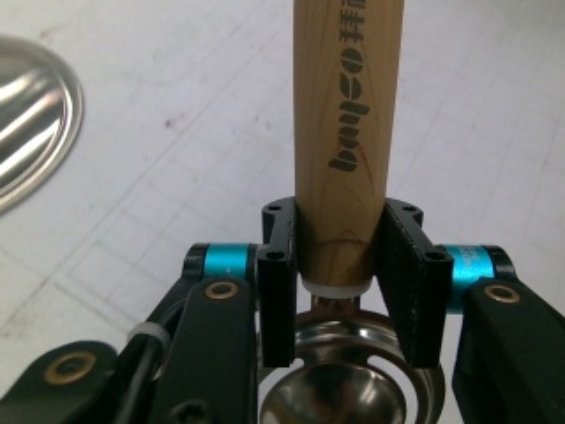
The surface at (67, 177) is how far from the camera?
Options: 21.6 cm | 37.2 cm
Answer: 21.6 cm
What's the distance from my viewpoint to the surface at (527, 41)?
Options: 54.8 cm | 107.1 cm | 28.1 cm
Answer: 28.1 cm
Straight-line distance, the surface at (505, 128) to the surface at (361, 235)?
Options: 43.9 cm | 21.0 cm
Answer: 21.0 cm
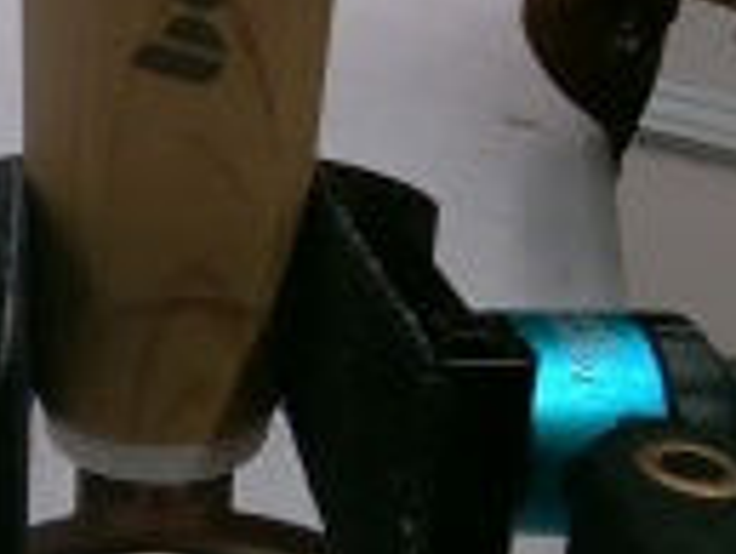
The surface at (607, 71) is how far from the camera?
Options: 18.8 cm | 33.9 cm
Answer: 33.9 cm
What's the distance from my viewpoint to the surface at (419, 534)?
Options: 17.1 cm | 7.4 cm | 11.3 cm
Answer: 7.4 cm
Straight-line distance, the surface at (322, 288) to the surface at (271, 31)?
Answer: 1.8 cm.
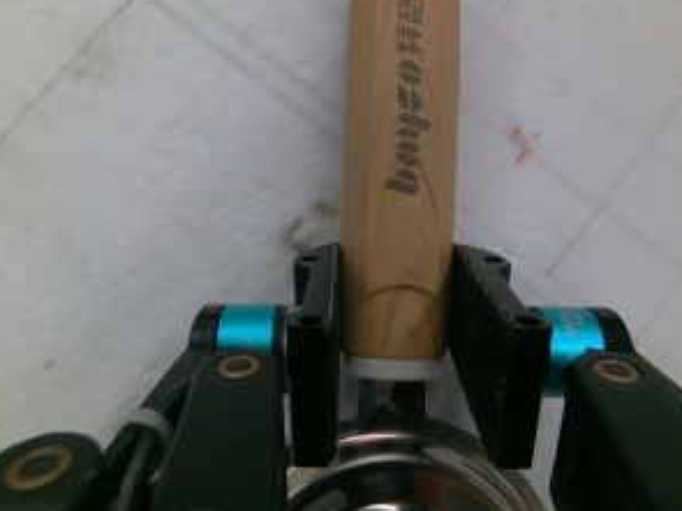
The surface at (186, 200) is how far from the camera?
Options: 12.4 cm | 42.8 cm | 23.0 cm
Answer: 12.4 cm
What's the distance from my viewpoint to the surface at (435, 315)?
Options: 15.0 cm | 25.7 cm | 8.7 cm | 5.1 cm
Answer: 8.7 cm
Straight-line distance, the surface at (186, 200) to the surface at (401, 126)?
Options: 1.3 cm | 6.2 cm | 2.1 cm | 3.6 cm
Answer: 6.2 cm
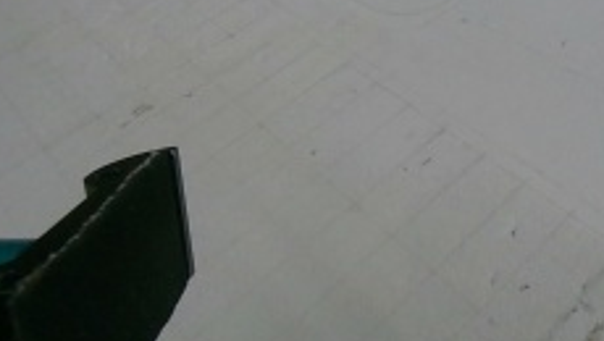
The surface at (334, 22) is how far from the camera?
Options: 27.2 cm | 7.6 cm | 14.4 cm
Answer: 27.2 cm
What's the distance from my viewpoint to the surface at (250, 22)?
Options: 28.4 cm | 50.9 cm
Answer: 28.4 cm
Straight-line distance, the surface at (502, 203) to the surface at (460, 61)?
Options: 11.2 cm | 16.6 cm | 7.5 cm
Answer: 7.5 cm
